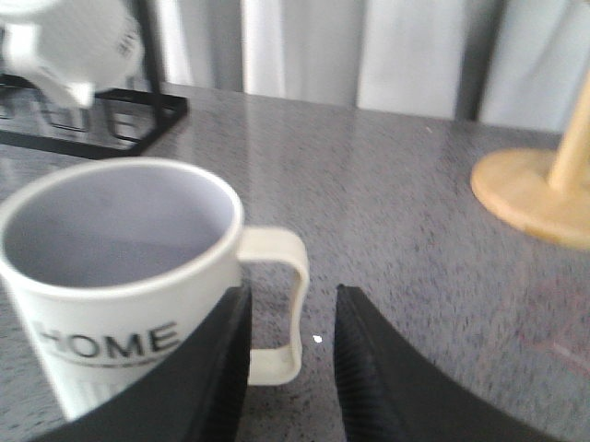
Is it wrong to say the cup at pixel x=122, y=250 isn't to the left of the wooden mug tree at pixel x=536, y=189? Yes.
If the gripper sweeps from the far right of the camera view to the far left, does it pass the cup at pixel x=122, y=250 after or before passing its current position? After.
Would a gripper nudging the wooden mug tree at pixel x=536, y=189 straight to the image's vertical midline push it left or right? Left.
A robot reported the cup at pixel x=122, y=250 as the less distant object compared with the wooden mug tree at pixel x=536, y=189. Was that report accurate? Yes.
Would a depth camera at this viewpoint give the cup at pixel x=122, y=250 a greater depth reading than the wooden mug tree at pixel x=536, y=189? No.
